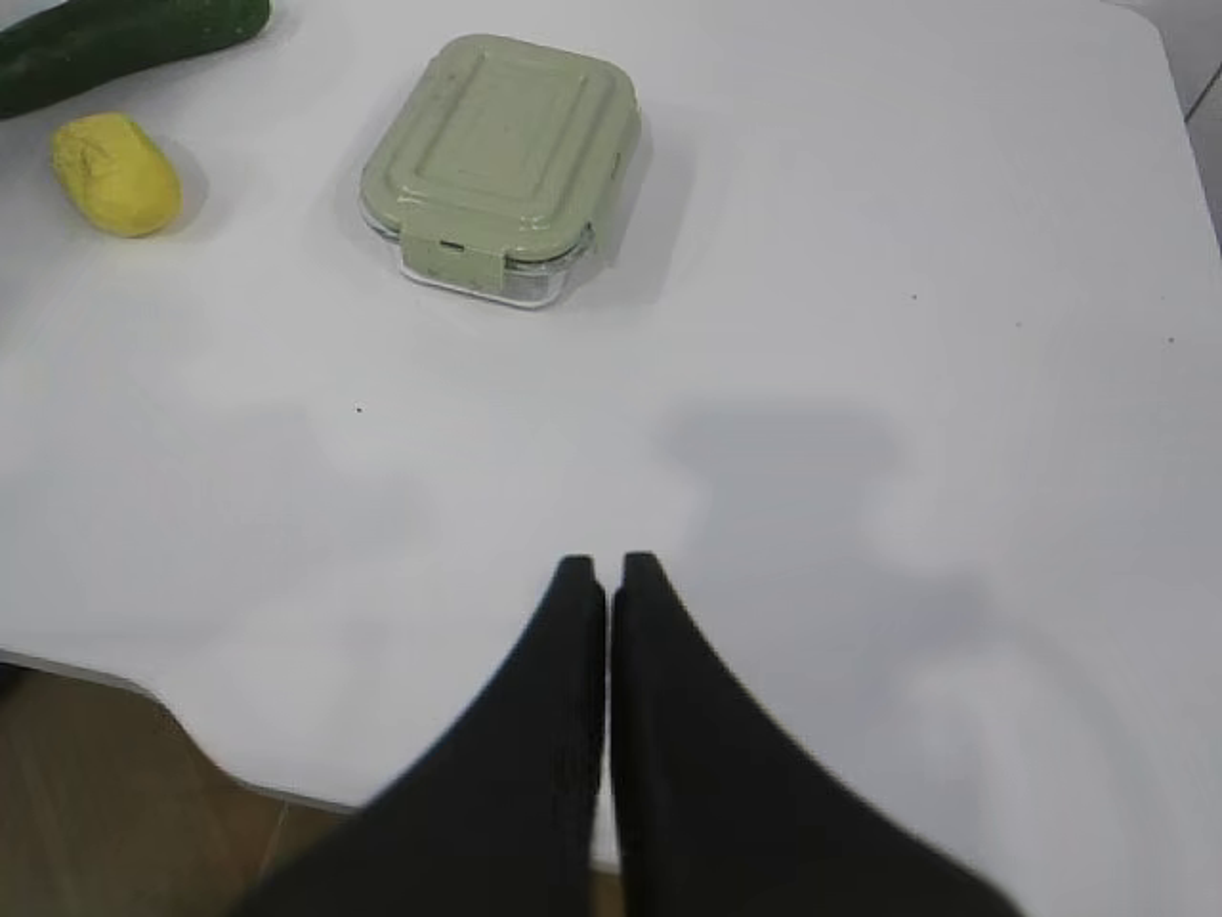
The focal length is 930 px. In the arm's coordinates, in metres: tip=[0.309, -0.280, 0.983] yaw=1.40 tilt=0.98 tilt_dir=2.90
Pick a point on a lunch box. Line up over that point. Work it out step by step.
Lunch box: pixel (499, 161)
Where the gripper would land: (529, 859)
Error right in the image ≈ -0.023 m
Error up in the image ≈ 0.277 m
Image right, in the arm's axes = (cos(yaw), sin(yaw)) = (cos(1.40), sin(1.40)) = (0.170, 0.985)
Image up, in the arm's axes = (-sin(yaw), cos(yaw)) = (-0.985, 0.170)
Move = error right × image right + error up × image up = -0.023 × (0.170, 0.985) + 0.277 × (-0.985, 0.170) = (-0.277, 0.024) m
New position = tip + move = (0.309, -0.280) + (-0.277, 0.024) = (0.032, -0.256) m
Distance to move = √((-0.277)² + 0.024²) = 0.278 m
Lined up before the move (within 0.02 m)? 0.278 ≥ 0.02, so no
